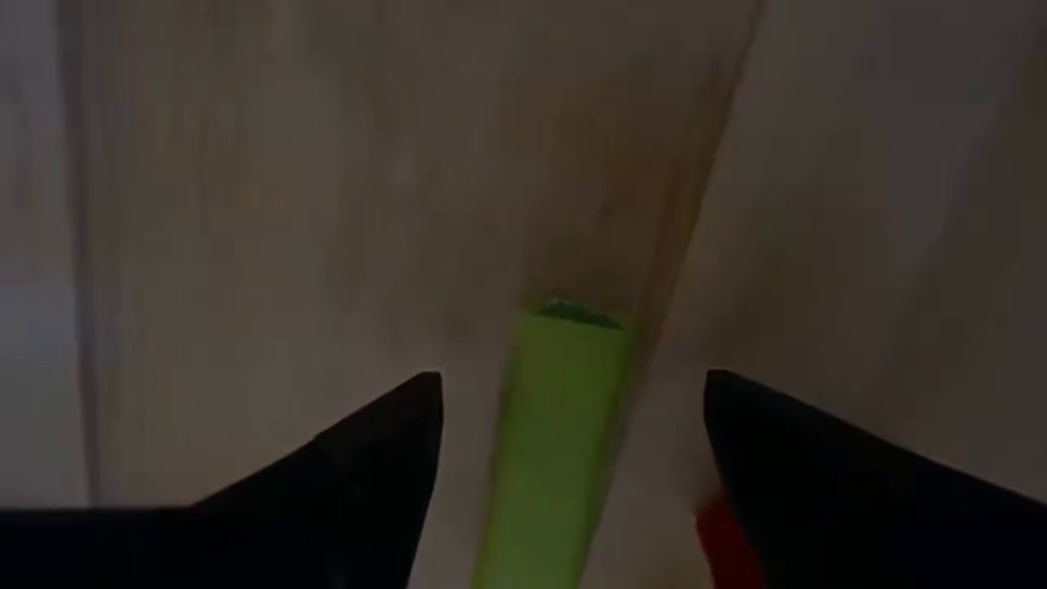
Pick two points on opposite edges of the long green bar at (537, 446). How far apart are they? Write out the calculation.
Actual size ≈ 2.7 cm
Opposite edges: (495, 439), (608, 460)
Size in the image = √((608 - 495)² + (460 - 439)²) = 115 px
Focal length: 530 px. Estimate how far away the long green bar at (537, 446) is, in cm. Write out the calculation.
Depth = focal length · actual size / size in the image = 530 · 2.7 / 115 = 12.4 cm
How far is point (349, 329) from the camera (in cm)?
12.1
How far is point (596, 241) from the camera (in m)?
0.109
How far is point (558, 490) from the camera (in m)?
0.128
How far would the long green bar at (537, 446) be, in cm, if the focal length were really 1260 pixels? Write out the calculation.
Depth = focal length · actual size / size in the image = 1260 · 2.7 / 115 = 29.6 cm
